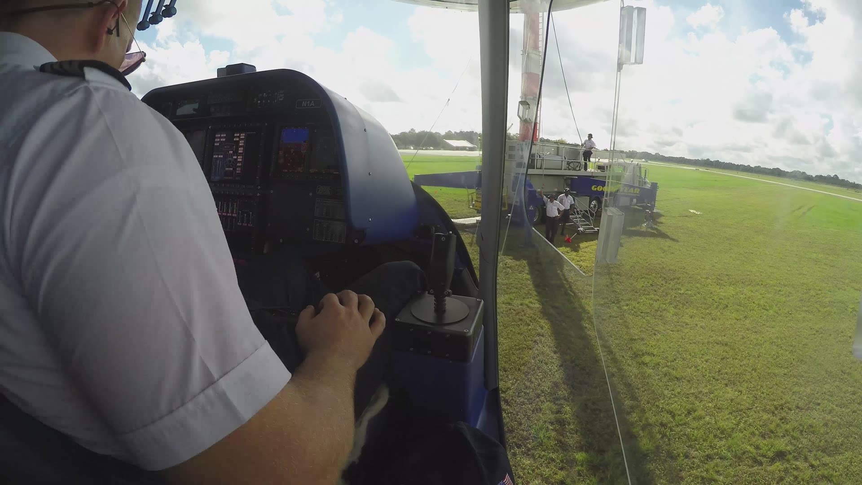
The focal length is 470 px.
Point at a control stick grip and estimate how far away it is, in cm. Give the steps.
Pixel: (441, 269)
Endpoints: (438, 312), (444, 234)
Apparent size = √((444 - 438)² + (312 - 234)²) = 78 px
Actual size ≈ 14.0 cm
Depth = focal length · actual size / apparent size = 470 · 14.0 / 78 = 84.4 cm
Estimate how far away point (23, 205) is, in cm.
34.7
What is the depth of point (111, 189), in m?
0.356
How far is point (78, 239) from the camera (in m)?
0.346
